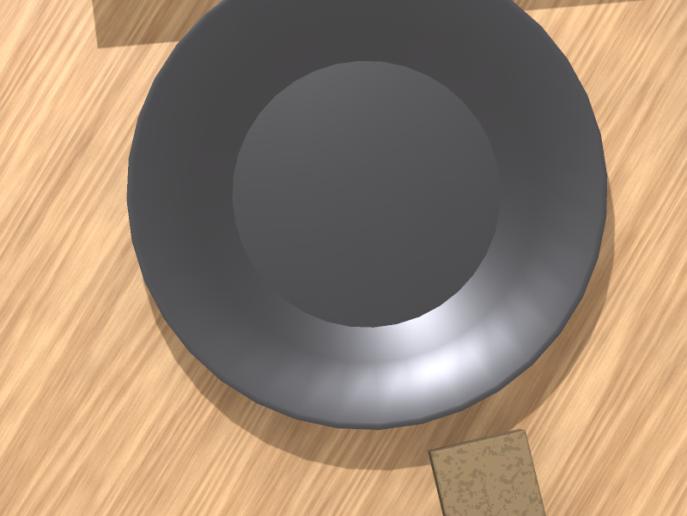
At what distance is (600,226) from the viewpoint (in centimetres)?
71.5

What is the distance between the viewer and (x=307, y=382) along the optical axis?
71.6 cm

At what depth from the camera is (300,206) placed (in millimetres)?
735

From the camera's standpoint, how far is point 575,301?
71.2 centimetres

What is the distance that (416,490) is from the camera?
0.728 metres

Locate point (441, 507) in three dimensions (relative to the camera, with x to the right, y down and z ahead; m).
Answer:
(0.045, 0.115, 0.720)

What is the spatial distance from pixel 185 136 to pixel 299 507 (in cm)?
18.1

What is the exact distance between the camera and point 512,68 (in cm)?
73.0

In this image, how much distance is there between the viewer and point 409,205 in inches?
28.94

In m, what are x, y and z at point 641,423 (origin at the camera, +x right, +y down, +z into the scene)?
(0.139, 0.077, 0.731)

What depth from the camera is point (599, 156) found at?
28.25 inches

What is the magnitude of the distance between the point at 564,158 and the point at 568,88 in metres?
0.033

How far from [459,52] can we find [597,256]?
0.116m

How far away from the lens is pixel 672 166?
0.741m

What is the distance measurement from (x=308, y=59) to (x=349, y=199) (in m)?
0.069

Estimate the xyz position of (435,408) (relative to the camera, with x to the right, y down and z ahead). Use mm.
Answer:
(42, 68, 708)

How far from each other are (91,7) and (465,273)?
0.721ft

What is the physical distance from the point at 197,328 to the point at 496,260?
14.3cm
